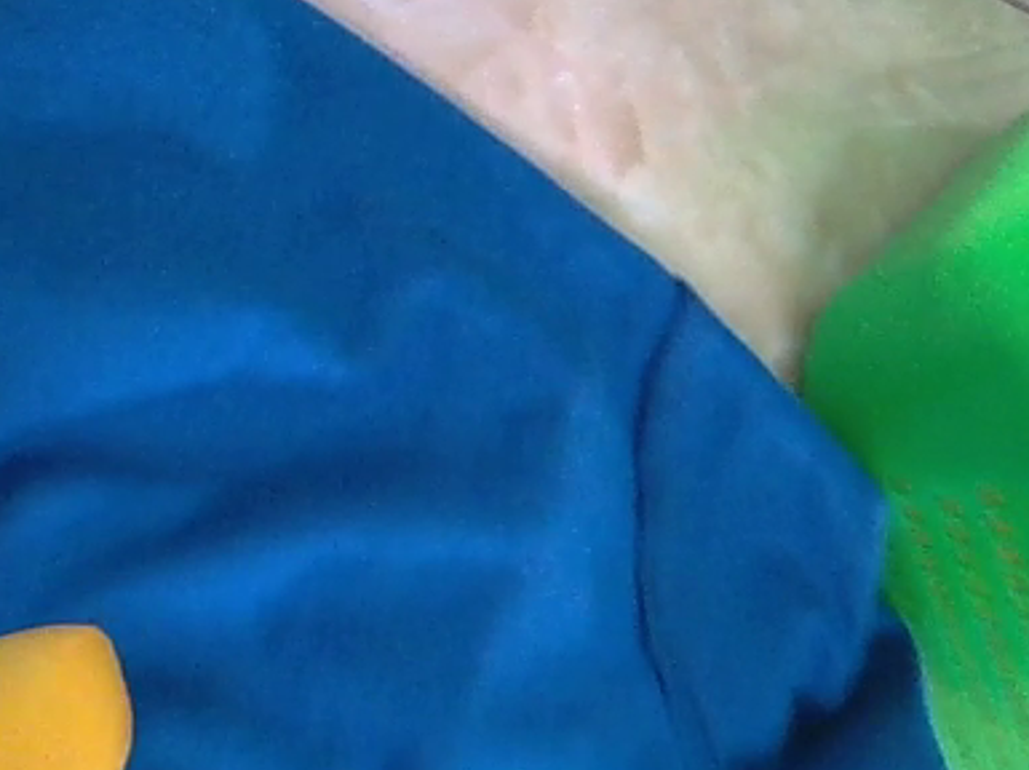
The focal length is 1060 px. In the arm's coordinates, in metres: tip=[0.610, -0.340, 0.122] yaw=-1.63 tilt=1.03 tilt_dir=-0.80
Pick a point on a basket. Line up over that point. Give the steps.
Basket: pixel (1003, 538)
Going straight down, the gripper lands at: (188, 632)
Offset right in the image: about 0.150 m
Offset up in the image: about 0.015 m
Image right, in the arm's axes = (cos(yaw), sin(yaw)) = (cos(-1.63), sin(-1.63)) = (-0.059, -0.998)
Image up, in the arm's axes = (-sin(yaw), cos(yaw)) = (0.998, -0.059)
Move = offset right * image right + offset up * image up = 0.150 * (-0.059, -0.998) + 0.015 * (0.998, -0.059) = (0.006, -0.151) m
New position = tip + move = (0.610, -0.340) + (0.006, -0.151) = (0.616, -0.491) m
Distance to move = sqrt(0.006^2 + (-0.151)^2) = 0.151 m
Lined up before moving (within 0.02 m)? 0.151 >= 0.02, so no
